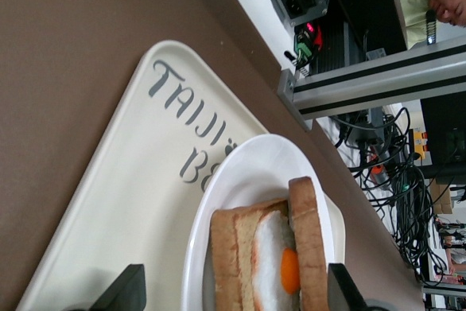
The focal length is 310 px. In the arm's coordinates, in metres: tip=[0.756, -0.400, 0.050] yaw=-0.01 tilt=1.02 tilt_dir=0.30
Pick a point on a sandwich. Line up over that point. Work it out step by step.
Sandwich: pixel (269, 264)
Where the gripper would land: (198, 264)
Gap right in the picture ≈ 0.059 m
Gap up in the picture ≈ -0.008 m
Picture right, in the arm's axes = (cos(yaw), sin(yaw)) = (cos(-0.01), sin(-0.01)) = (1.000, -0.010)
Picture up, in the arm's axes = (-sin(yaw), cos(yaw)) = (0.010, 1.000)
Move = gap right · picture right + gap up · picture up = 0.059 · (1.000, -0.010) + (-0.008) · (0.010, 1.000) = (0.059, -0.009) m
Target = tip + move = (0.756, -0.400) + (0.059, -0.009) = (0.815, -0.409) m
Length of the move = √(0.059² + (-0.009)²) = 0.060 m
Lined up before the move (within 0.02 m)? 0.060 ≥ 0.02, so no
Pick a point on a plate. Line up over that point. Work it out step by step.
Plate: pixel (255, 173)
Where the gripper would land: (198, 264)
Gap right in the picture ≈ 0.082 m
Gap up in the picture ≈ 0.061 m
Picture right, in the arm's axes = (cos(yaw), sin(yaw)) = (cos(-0.01), sin(-0.01)) = (1.000, -0.010)
Picture up, in the arm's axes = (-sin(yaw), cos(yaw)) = (0.010, 1.000)
Move = gap right · picture right + gap up · picture up = 0.082 · (1.000, -0.010) + 0.061 · (0.010, 1.000) = (0.083, 0.060) m
Target = tip + move = (0.756, -0.400) + (0.083, 0.060) = (0.839, -0.340) m
Length of the move = √(0.083² + 0.060²) = 0.102 m
Lined up before the move (within 0.02 m)? 0.102 ≥ 0.02, so no
